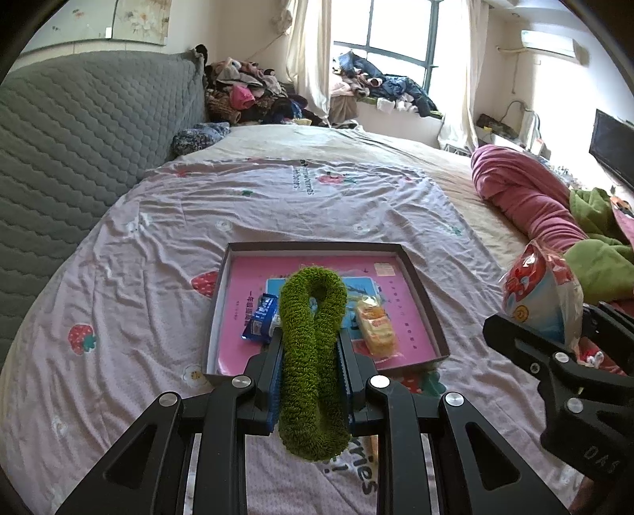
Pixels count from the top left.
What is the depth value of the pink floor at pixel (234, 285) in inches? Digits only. 14.1
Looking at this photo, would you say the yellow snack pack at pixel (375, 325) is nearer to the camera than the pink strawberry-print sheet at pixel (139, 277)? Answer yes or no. Yes.
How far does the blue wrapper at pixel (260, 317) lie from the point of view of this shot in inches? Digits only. 11.6
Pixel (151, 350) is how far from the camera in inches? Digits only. 10.3
